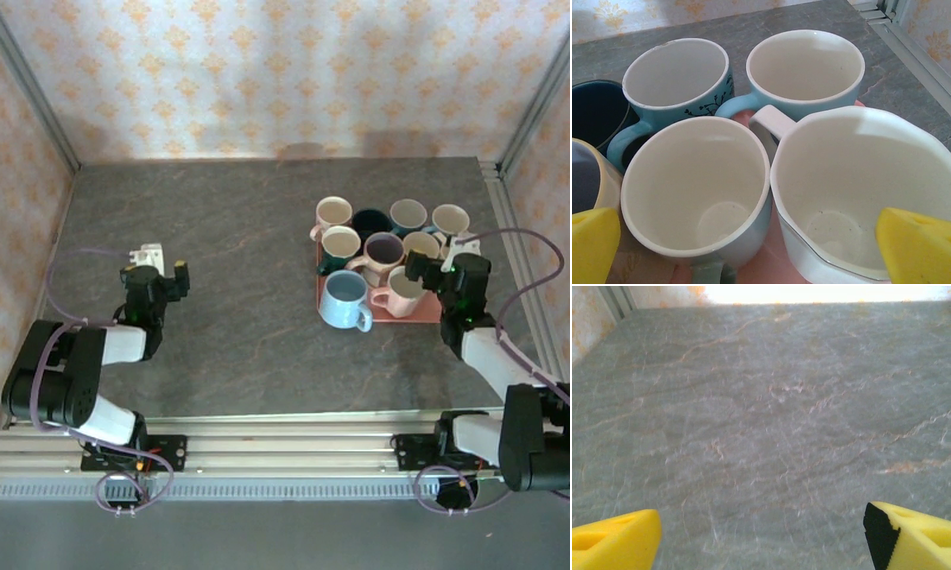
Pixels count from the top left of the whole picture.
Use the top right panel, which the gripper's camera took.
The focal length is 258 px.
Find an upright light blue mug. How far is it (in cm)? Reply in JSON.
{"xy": [695, 185], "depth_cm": 19.2}
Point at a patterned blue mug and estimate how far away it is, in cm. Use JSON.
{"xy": [675, 74], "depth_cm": 22.0}
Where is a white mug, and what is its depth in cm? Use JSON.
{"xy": [862, 179], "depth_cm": 16.5}
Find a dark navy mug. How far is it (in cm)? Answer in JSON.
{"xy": [580, 110], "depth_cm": 23.2}
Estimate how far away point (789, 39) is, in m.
0.205
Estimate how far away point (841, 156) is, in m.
0.157
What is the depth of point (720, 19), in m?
0.454
